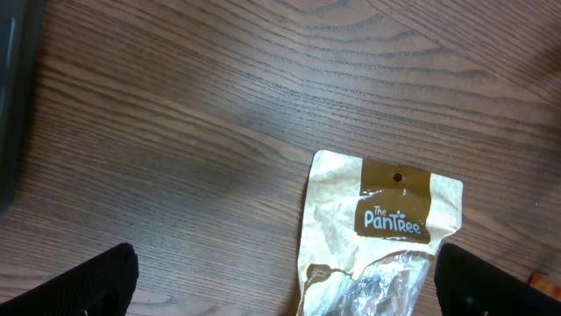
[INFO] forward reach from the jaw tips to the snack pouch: 5.6 inches
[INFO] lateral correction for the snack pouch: 3.6 inches to the right
